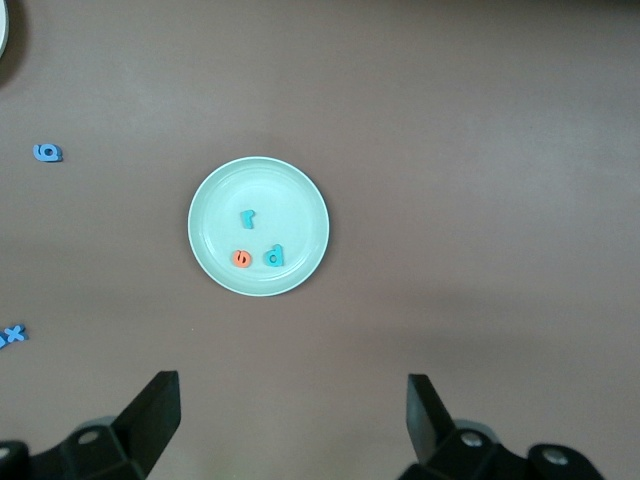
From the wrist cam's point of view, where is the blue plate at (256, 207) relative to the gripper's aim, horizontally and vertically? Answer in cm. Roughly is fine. left: 8cm, up: 6cm
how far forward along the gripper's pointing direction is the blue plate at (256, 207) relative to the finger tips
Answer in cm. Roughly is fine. 41cm
